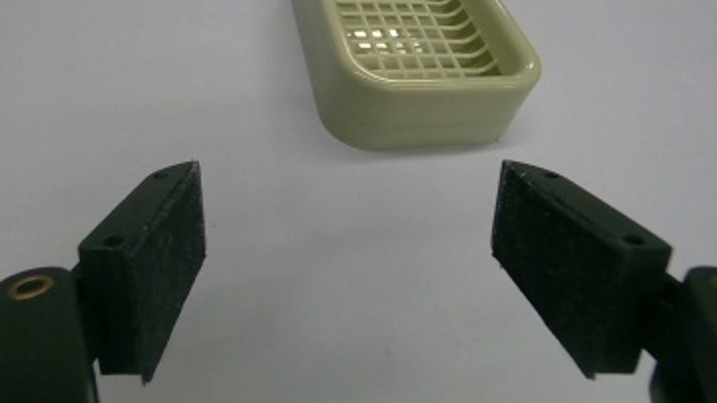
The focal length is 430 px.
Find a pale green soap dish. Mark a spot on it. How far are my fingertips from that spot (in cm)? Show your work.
Where the fingertips would meet: pixel (341, 192), depth ≈ 11.4 cm
Pale green soap dish: pixel (421, 54), depth ≈ 18.6 cm
Forward = object depth - fingertip depth = 18.6 - 11.4 = 7.2 cm
Right of the fingertips ≈ 4.1 cm
Down from the fingertips ≈ -5.4 cm
Straight-line distance = √(forward² + right² + down²) = √(7.2² + 4.1² + (-5.4)²) = 9.9 cm
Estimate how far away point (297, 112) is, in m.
0.181
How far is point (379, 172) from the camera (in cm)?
16.9
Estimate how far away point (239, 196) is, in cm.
15.5
